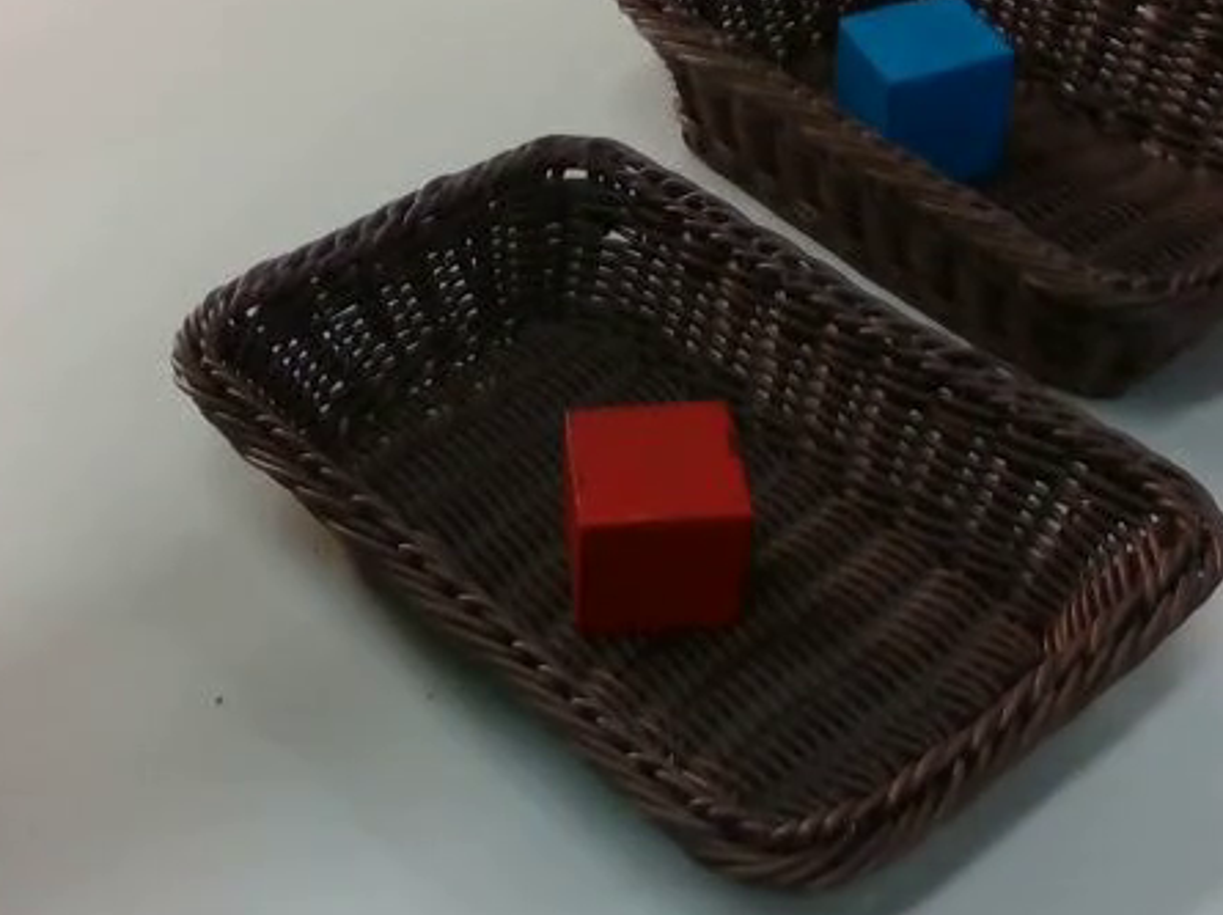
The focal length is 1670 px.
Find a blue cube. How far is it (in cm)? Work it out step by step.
Location: (922, 70)
Edges: (836, 86), (1012, 86)
Span in pixels = 1012 - 836 = 176 px
Physical span: about 6.5 cm
Distance = focal length * physical span / span in pixels = 1670 * 6.5 / 176 = 61.7 cm
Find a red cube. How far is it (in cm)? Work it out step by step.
Location: (660, 517)
Edges: (653, 404), (664, 629)
Span in pixels = sqrt((664 - 653)^2 + (629 - 404)^2) = 225 px
Physical span: about 6.8 cm
Distance = focal length * physical span / span in pixels = 1670 * 6.8 / 225 = 50.5 cm
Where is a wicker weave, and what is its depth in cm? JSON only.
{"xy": [971, 553], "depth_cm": 52.5}
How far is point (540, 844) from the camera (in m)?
0.478
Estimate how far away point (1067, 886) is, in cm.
46.4
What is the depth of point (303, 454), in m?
0.498
